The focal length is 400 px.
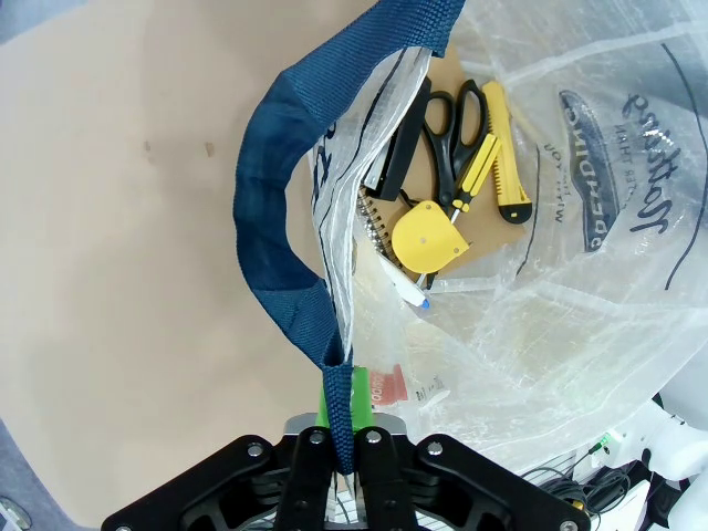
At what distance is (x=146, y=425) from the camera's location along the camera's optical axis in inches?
14.66

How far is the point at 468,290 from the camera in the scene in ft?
1.317

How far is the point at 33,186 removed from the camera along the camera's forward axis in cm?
29.3

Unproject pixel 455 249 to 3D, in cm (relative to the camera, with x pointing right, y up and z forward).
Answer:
(9.7, 2.1, 37.4)

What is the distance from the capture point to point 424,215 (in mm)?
359

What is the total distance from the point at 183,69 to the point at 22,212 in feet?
0.695

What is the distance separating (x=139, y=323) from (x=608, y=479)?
100.5 cm

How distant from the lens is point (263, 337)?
37.8 centimetres

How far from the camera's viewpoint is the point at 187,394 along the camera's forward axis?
14.74 inches

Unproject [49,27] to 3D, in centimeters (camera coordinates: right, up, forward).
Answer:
(-30.1, 24.1, 25.7)

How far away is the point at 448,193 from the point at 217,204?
211 millimetres

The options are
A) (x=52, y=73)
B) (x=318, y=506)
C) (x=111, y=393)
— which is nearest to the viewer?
(x=318, y=506)

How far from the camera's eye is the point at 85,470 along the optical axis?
0.368 metres

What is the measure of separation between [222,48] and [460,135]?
233 mm

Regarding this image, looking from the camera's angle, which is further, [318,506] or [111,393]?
[111,393]

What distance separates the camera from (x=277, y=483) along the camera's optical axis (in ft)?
0.317

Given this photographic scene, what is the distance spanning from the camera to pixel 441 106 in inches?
13.72

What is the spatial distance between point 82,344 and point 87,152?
0.623ft

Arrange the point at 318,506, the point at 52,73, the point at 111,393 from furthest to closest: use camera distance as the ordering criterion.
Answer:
the point at 111,393, the point at 52,73, the point at 318,506

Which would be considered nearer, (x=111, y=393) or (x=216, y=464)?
(x=216, y=464)

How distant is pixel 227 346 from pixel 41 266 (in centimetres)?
21.0

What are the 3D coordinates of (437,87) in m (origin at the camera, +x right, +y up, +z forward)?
(0.079, 0.171, 0.344)
